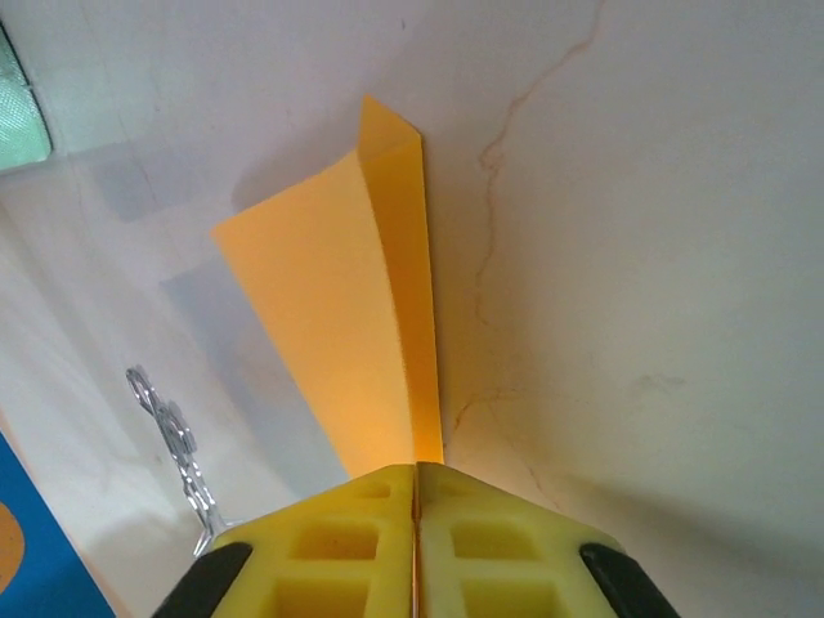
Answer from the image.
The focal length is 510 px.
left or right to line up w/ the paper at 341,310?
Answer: Left.
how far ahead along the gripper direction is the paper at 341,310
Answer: Approximately 4.2 cm.
